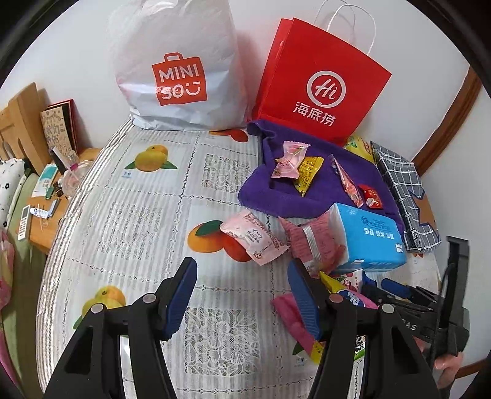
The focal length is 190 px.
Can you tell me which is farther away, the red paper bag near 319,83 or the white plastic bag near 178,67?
The more distant is the red paper bag.

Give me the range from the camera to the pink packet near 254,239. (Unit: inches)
Roughly 8.6 inches.

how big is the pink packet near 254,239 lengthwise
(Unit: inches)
About 3.0 inches, I think.

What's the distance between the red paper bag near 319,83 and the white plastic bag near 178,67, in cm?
About 26.1 centimeters.

